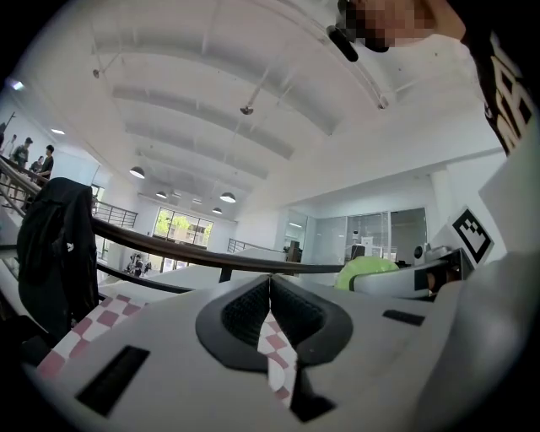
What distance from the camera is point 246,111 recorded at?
1.523 meters

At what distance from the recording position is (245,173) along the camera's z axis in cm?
424.6

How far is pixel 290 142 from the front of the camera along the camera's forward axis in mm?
2972

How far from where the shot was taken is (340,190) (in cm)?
201.4

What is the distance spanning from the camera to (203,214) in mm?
5770

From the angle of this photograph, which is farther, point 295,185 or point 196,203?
point 196,203

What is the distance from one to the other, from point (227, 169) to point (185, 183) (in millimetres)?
2513

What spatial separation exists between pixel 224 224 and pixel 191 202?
1.916 m

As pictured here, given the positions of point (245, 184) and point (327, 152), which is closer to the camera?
point (327, 152)

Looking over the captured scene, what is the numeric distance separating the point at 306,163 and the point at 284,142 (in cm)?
85.0

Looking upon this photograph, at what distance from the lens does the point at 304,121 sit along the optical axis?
214.6cm

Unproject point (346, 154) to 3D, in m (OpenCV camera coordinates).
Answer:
(1.342, -1.052, 1.920)

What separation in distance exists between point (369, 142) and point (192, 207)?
263.32 inches

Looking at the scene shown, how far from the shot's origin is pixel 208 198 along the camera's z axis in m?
5.869

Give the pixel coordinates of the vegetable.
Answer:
(368, 271)

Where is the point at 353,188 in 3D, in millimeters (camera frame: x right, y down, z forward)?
(1392, -433, 1865)

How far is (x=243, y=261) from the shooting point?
658 mm

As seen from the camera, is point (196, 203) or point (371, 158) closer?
point (371, 158)
